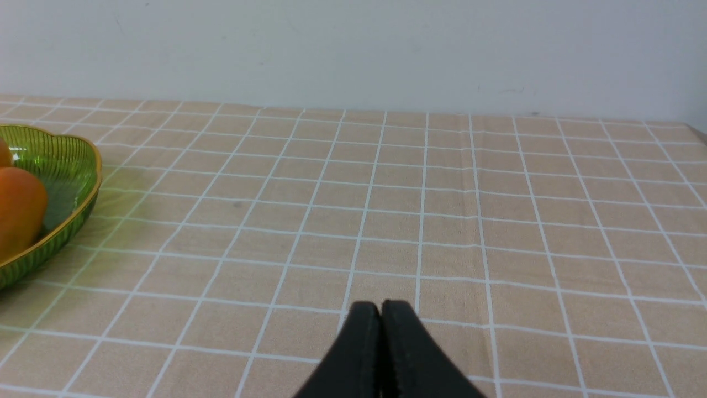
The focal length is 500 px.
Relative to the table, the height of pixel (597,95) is 0.028 meters.
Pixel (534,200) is 0.000 meters above the table.
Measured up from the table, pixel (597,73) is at 0.051 meters.
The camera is 0.235 meters above the table.
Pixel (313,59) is 0.056 meters above the table.
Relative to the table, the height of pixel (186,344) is 0.000 meters.
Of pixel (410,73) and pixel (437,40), pixel (437,40) is higher.
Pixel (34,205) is 0.035 meters above the table.
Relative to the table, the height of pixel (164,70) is 0.037 meters.
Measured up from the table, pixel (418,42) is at 0.077 meters.
